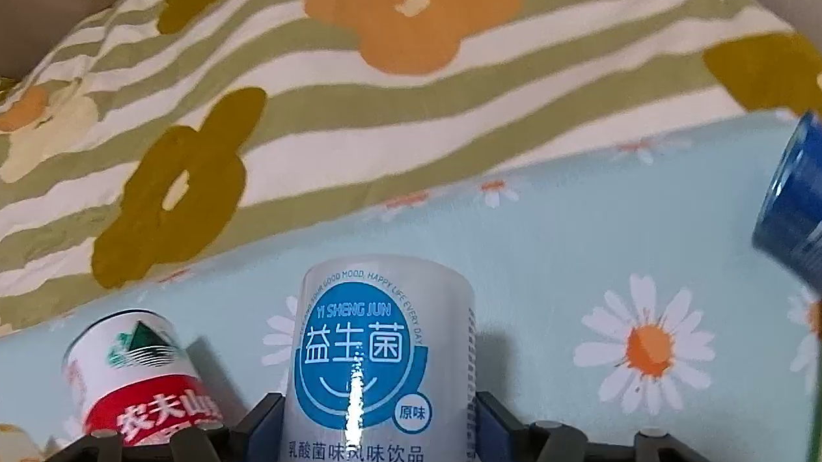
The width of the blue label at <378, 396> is 3.4 cm.
